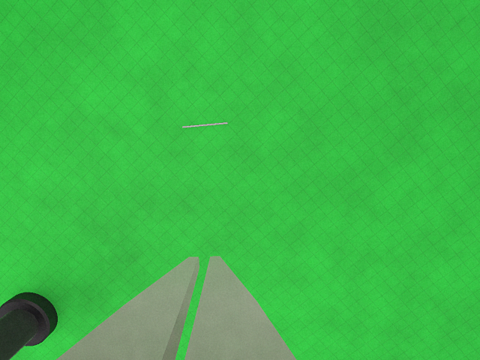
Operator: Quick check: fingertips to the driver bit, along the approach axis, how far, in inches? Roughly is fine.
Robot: 10 inches
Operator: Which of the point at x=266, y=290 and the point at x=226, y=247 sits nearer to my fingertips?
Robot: The point at x=226, y=247
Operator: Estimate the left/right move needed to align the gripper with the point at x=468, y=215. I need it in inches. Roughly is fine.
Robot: Right by 14 inches
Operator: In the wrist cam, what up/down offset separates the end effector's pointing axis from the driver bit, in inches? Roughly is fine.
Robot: Up by 3 inches
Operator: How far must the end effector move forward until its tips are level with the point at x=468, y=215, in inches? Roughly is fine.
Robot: 9 inches
